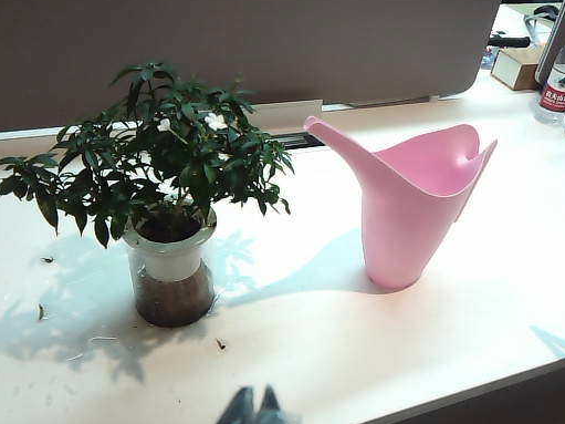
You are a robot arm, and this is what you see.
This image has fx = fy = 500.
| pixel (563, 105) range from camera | 1.160m |
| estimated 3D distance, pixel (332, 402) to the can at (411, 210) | 0.242m |
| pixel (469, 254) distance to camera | 0.800m |
